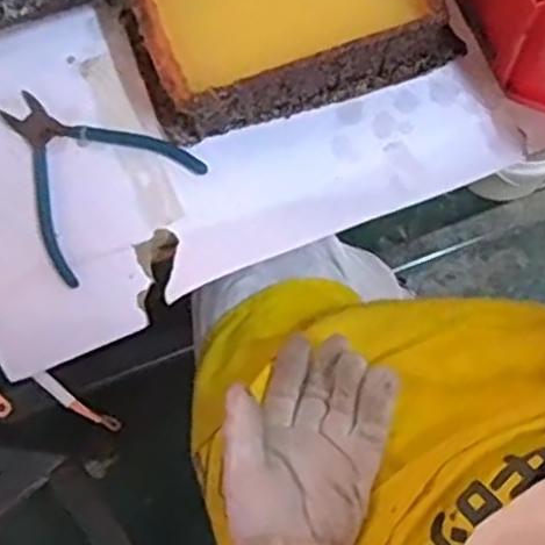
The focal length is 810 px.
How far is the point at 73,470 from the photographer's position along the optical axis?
1064 mm

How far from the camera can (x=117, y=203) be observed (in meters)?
0.59

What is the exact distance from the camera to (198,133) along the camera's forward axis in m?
0.60

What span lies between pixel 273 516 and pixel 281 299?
0.18 m

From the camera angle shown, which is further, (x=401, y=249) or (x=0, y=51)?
(x=401, y=249)

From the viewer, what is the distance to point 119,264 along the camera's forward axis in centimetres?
58.2

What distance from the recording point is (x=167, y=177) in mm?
596

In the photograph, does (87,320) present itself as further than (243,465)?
Yes

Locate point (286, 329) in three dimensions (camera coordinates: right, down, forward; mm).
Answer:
(11, 43, 624)

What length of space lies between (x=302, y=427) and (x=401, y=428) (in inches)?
2.62

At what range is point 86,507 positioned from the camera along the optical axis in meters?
1.06

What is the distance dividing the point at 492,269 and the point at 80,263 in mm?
924

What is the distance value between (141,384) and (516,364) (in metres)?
0.82

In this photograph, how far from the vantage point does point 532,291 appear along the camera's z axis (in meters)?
1.35

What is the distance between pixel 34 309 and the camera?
22.52 inches

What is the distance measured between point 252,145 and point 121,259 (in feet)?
0.41

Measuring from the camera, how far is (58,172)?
602 mm

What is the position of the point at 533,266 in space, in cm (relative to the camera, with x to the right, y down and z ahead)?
(44.7, -1.0, 135.7)

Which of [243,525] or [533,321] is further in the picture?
[533,321]

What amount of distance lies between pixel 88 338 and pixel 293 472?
16.8 centimetres

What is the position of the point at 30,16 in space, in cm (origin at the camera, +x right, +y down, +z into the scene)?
(-18.3, -19.6, 63.3)

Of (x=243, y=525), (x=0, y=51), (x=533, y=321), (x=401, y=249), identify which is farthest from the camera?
(x=401, y=249)

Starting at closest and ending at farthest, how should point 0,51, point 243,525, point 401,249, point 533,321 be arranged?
point 243,525 → point 533,321 → point 0,51 → point 401,249
